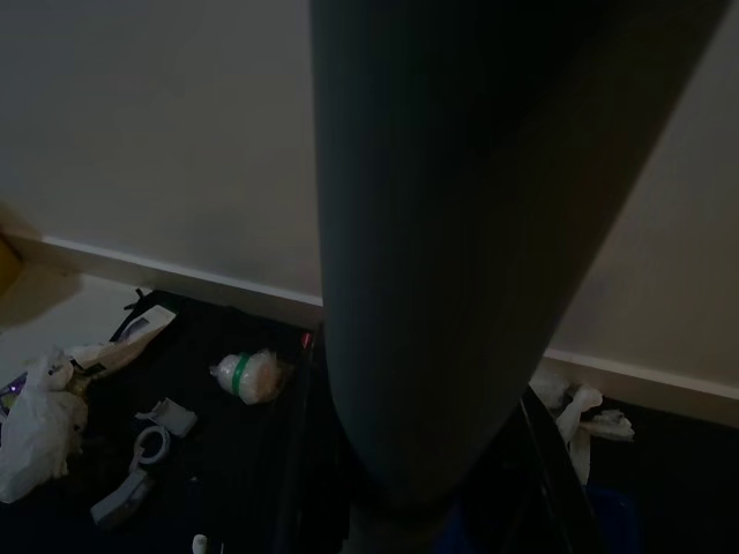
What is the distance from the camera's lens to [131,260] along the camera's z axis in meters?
0.79

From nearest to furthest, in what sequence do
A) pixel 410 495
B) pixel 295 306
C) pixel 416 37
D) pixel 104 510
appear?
pixel 416 37, pixel 410 495, pixel 104 510, pixel 295 306

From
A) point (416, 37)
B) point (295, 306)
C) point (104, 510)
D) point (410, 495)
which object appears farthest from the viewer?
point (295, 306)

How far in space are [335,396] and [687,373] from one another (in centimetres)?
68.3

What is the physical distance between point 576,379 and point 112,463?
0.64 m

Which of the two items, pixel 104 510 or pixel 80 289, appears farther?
pixel 80 289

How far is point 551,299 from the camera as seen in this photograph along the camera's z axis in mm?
55

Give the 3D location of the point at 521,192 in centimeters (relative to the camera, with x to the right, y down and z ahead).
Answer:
(1.4, -0.8, 4.4)

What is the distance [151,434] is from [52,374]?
0.515 feet

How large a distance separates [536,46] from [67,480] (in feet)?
2.51

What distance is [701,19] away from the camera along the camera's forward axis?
39 millimetres

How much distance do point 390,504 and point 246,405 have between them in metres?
0.67

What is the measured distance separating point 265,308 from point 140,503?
12.65 inches

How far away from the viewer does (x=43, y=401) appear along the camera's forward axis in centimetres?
61.0

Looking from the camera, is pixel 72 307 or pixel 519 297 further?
pixel 72 307

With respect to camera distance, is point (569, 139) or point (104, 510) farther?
point (104, 510)

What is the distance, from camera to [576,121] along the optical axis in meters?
0.04

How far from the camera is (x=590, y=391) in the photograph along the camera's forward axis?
647mm

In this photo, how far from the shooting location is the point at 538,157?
0.139ft

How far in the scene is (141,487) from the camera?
0.61 meters

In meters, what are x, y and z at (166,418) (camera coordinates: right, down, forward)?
(-0.301, 0.203, 0.677)

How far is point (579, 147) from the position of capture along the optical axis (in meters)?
0.04

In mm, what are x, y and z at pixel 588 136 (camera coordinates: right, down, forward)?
(19, -13, 42)
